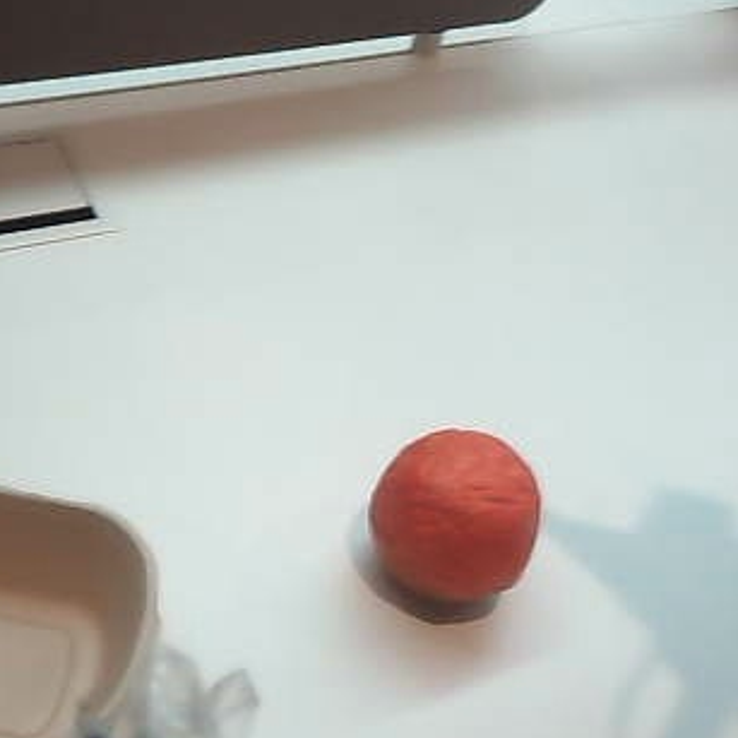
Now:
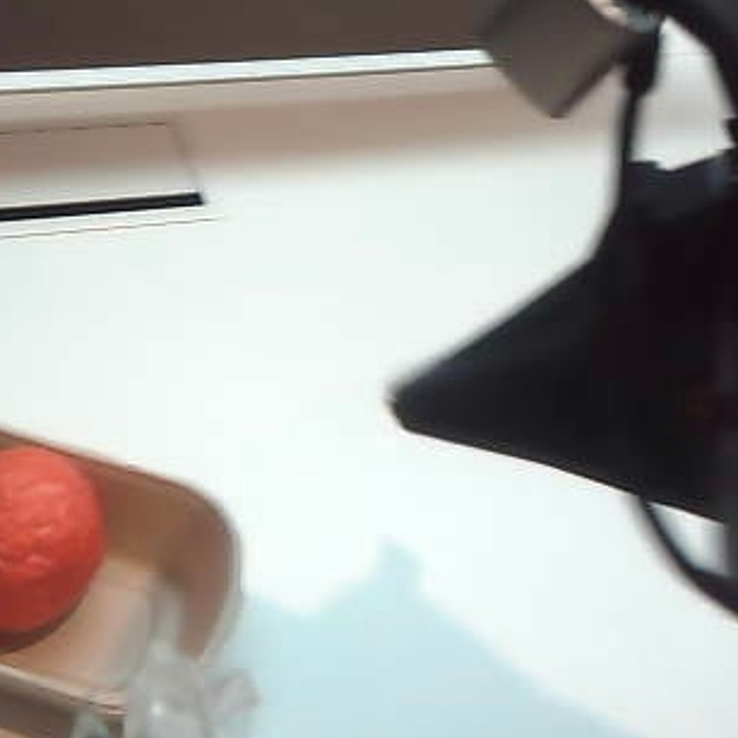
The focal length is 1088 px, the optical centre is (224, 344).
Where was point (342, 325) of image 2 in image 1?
[247, 328]
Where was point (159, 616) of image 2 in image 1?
[76, 650]
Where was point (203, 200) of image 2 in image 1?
[96, 214]
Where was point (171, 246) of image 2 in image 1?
[65, 263]
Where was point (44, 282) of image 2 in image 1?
out of view
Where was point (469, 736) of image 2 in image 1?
out of view
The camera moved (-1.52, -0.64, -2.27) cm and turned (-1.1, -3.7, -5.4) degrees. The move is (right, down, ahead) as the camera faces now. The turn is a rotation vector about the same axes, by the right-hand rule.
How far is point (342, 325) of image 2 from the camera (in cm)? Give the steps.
Match in image 1: (247, 328)
Lens distortion: small
Corrected for the turn = (247, 328) rotated by (1.1, 3.7, 5.4) degrees = (320, 313)
Shift in x = 320 − 342 = -22 px
Pixels from centre = 320 − 224 = 96 px
Depth = (focal length × move right − pixels from centre × move ahead) ÷ shift = (1088 × (-1.52) − 96 × (-2.27)) ÷ (-22) = (-1653.76 − (-217.92)) ÷ (-22) = -1435.84 ÷ (-22) = 65.3 cm
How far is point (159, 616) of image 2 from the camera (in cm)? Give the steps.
Match in image 1: (76, 650)
Lens distortion: small
Corrected for the turn = (76, 650) rotated by (1.1, 3.7, 5.4) degrees = (121, 614)
Shift in x = 121 − 159 = -38 px
Pixels from centre = 121 − 224 = -103 px
Depth = (focal length × move right − pixels from centre × move ahead) ÷ shift = (1088 × (-1.52) − (-103) × (-2.27)) ÷ (-38) = (-1653.76 − 233.81) ÷ (-38) = -1887.57 ÷ (-38) = 49.7 cm
